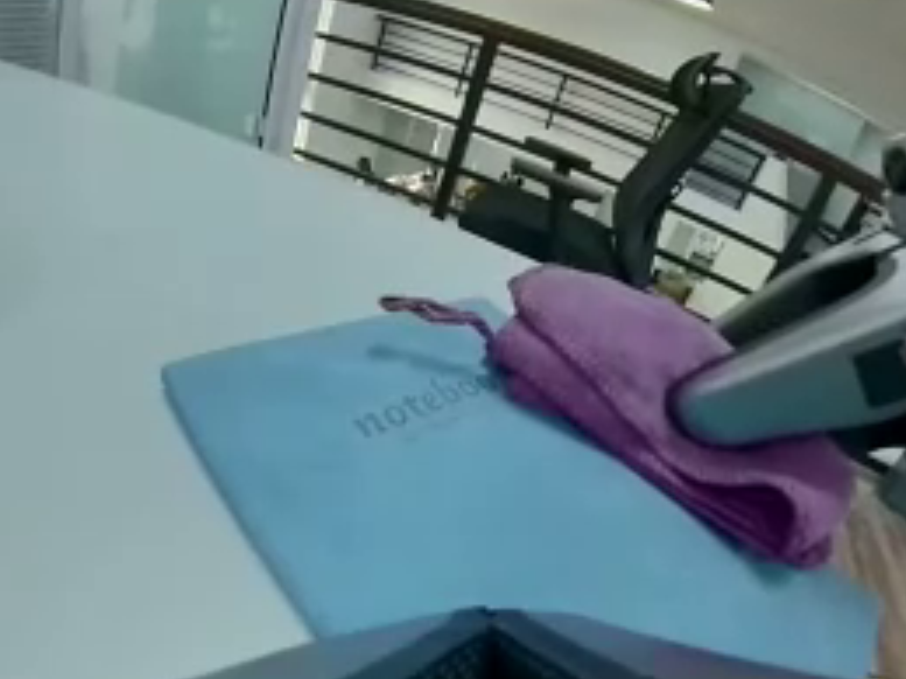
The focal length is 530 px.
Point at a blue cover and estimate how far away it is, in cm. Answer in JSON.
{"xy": [372, 460], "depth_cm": 15.1}
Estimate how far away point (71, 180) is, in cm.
26.0
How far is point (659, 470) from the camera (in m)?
0.17
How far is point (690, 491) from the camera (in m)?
0.17
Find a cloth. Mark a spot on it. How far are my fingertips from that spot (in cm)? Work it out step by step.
Where the fingertips would meet: at (520, 585), depth ~ 11.0 cm
Cloth: at (599, 355), depth ~ 17.7 cm
Forward = object depth - fingertip depth = 17.7 - 11.0 = 6.7 cm
Right of the fingertips ~ 3.1 cm
Down from the fingertips ~ -4.9 cm
Straight-line distance = sqrt(forward**2 + right**2 + down**2) = sqrt(6.7**2 + 3.1**2 + (-4.9)**2) = 8.9 cm
